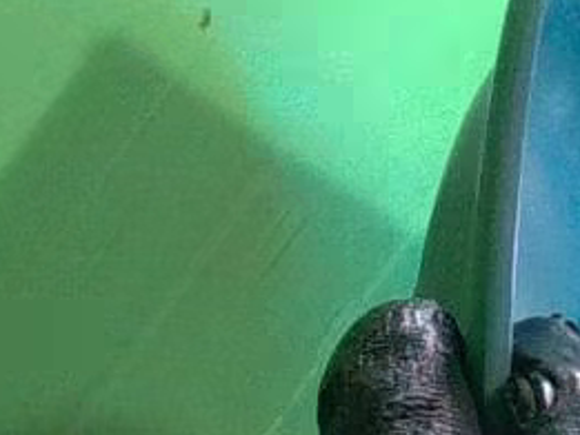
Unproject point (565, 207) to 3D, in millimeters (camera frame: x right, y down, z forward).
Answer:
(61, -2, 194)

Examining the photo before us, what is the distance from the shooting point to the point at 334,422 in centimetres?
7.4

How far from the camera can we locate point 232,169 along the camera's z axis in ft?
1.399

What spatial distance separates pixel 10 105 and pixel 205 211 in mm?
96

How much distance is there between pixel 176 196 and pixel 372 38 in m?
0.122

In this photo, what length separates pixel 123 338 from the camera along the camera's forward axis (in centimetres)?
42.1

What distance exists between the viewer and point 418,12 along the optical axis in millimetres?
453

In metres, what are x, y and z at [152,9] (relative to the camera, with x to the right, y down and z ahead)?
(-0.057, -0.087, 0.396)

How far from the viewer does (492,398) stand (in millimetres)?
79

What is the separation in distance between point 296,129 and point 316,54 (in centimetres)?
3.7

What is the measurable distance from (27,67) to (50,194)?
0.173ft

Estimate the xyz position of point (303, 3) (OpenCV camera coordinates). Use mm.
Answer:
(7, -99, 425)

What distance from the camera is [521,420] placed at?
0.243ft

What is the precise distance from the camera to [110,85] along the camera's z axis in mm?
395

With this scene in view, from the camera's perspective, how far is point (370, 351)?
79 mm

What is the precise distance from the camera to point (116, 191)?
1.332 feet

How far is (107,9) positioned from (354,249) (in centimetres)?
16.7

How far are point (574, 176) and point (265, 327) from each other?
0.271m
